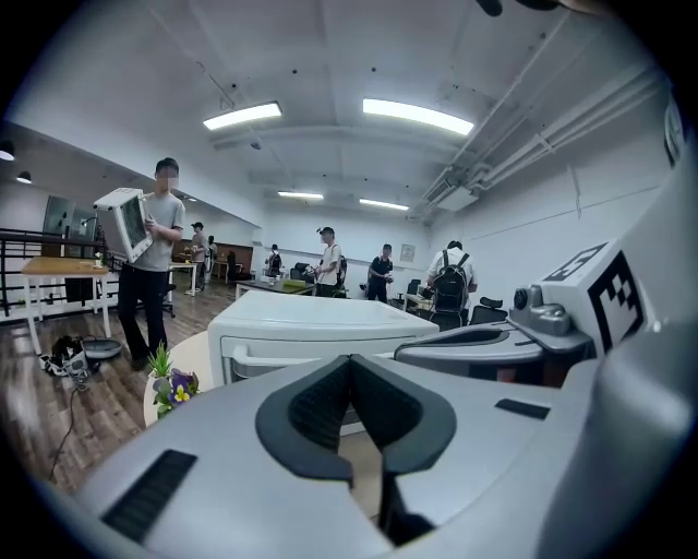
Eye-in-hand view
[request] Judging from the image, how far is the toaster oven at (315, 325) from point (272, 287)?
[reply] A straight line from the toaster oven at (315, 325) to point (272, 287) would be 6.2 feet long.
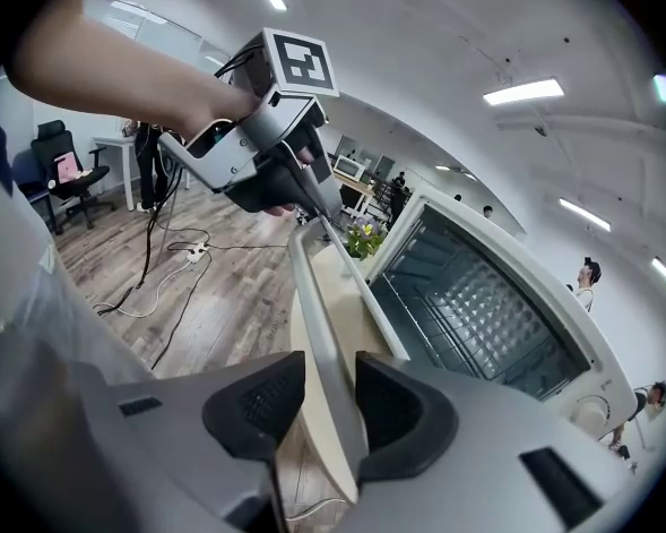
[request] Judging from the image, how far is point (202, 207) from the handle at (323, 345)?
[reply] A straight line from point (202, 207) to the handle at (323, 345) would be 7.7 feet long.
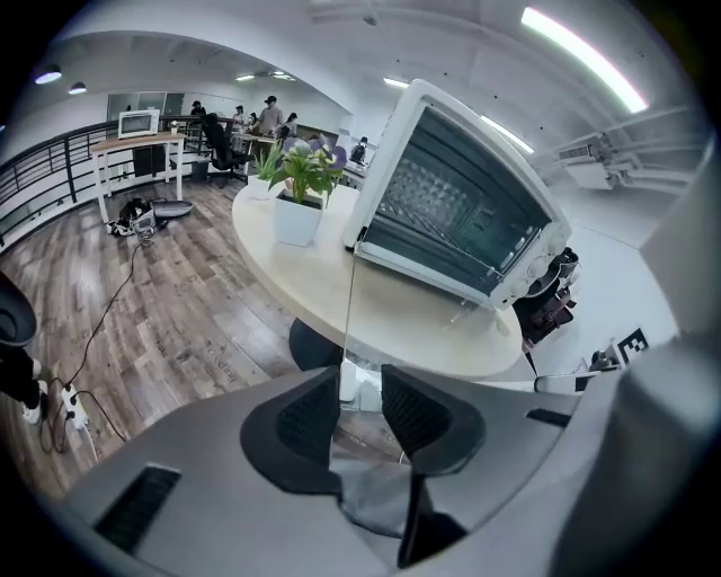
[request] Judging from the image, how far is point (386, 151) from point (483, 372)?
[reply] A straight line from point (386, 151) to point (483, 372) would be 1.1 feet long.
